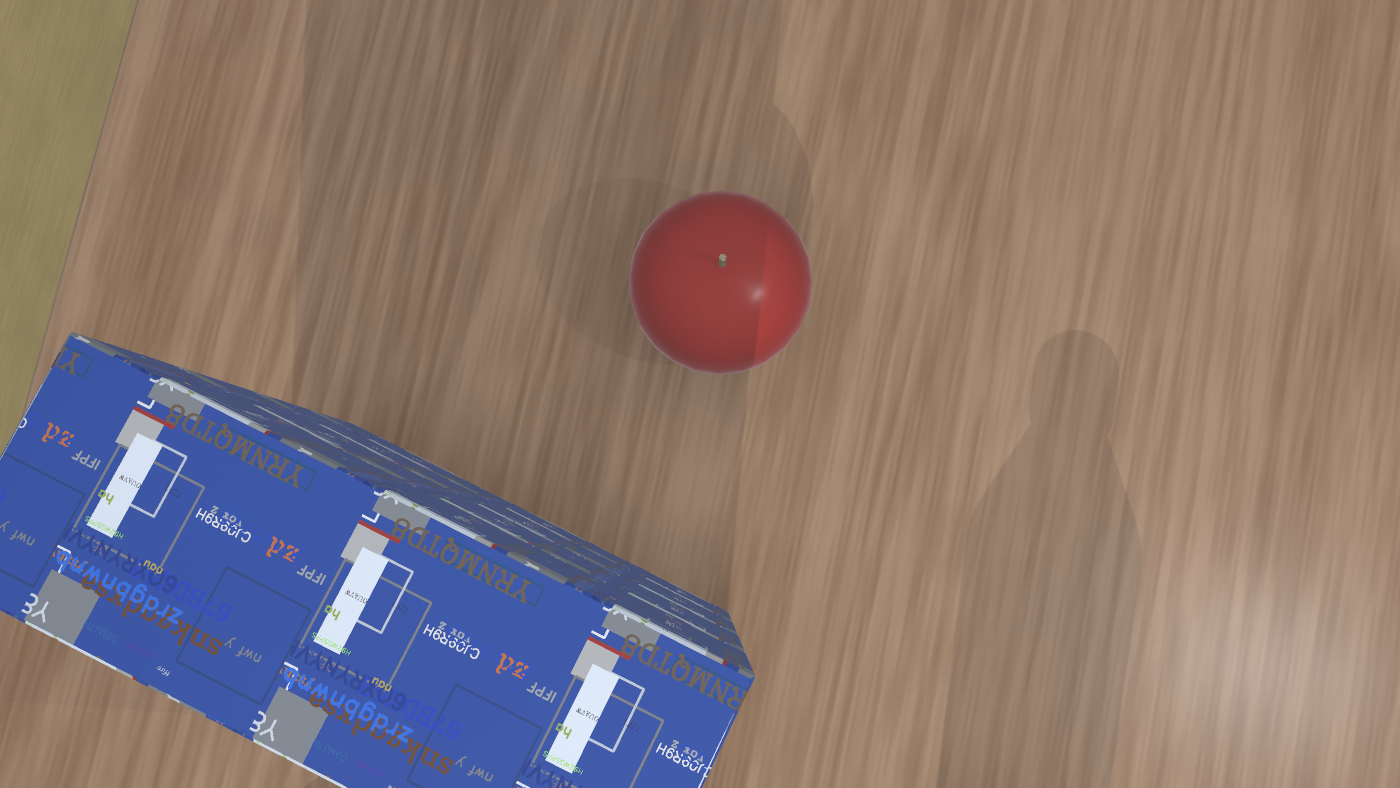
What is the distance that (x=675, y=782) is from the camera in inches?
9.71

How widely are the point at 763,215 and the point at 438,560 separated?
218mm

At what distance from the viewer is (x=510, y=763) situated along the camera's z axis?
247 millimetres

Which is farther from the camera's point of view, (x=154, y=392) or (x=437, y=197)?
(x=437, y=197)

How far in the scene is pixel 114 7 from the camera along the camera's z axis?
0.858 m

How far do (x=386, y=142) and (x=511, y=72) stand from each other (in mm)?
58

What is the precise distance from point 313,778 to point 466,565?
0.255 meters

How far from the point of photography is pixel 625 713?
248mm

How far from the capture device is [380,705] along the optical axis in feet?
0.815

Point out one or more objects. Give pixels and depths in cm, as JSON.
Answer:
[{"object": "box", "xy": [346, 593], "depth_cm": 25.1}]

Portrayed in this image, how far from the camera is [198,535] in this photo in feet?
0.828

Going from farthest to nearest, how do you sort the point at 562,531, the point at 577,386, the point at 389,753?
the point at 577,386 → the point at 562,531 → the point at 389,753

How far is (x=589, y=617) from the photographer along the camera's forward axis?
0.251 m

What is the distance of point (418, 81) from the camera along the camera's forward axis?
0.492 metres

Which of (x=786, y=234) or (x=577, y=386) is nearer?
(x=786, y=234)

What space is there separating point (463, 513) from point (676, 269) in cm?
15.4

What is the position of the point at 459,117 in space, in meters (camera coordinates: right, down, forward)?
(-0.098, -0.112, 0.490)

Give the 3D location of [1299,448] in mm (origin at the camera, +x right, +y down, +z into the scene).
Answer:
(236, 22, 475)
